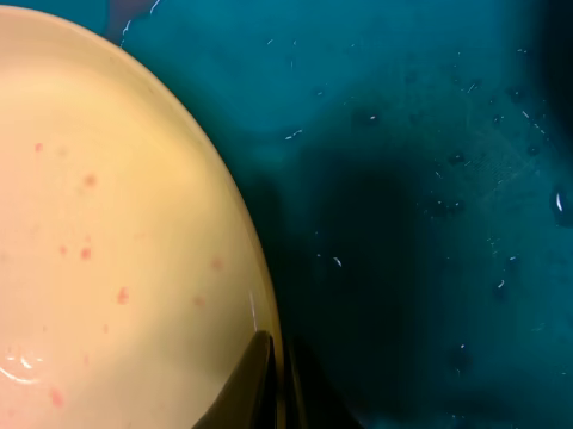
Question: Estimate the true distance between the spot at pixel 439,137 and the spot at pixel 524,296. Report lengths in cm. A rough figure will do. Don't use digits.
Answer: four centimetres

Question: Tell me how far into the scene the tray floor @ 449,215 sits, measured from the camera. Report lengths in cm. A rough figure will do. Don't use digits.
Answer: nine centimetres

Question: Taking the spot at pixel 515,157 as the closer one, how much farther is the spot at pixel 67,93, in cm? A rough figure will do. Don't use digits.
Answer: two centimetres

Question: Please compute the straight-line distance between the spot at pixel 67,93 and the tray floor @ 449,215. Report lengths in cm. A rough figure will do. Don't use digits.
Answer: eleven centimetres

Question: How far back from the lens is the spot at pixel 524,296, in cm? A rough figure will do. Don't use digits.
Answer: nine centimetres

